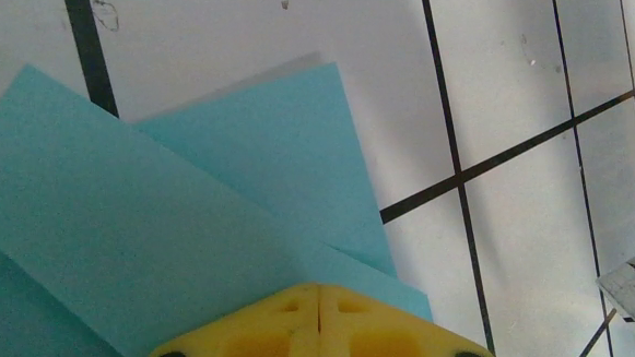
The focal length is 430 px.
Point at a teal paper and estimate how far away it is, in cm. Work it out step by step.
Position in the image: (150, 250)
Edges: (125, 356), (223, 186)
Apparent size = √((223 - 125)² + (356 - 186)²) = 196 px
Actual size ≈ 3.3 cm
Depth = focal length × actual size / apparent size = 430 × 3.3 / 196 = 7.2 cm
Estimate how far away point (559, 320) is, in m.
0.178
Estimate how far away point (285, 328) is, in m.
0.072
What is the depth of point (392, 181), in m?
0.119
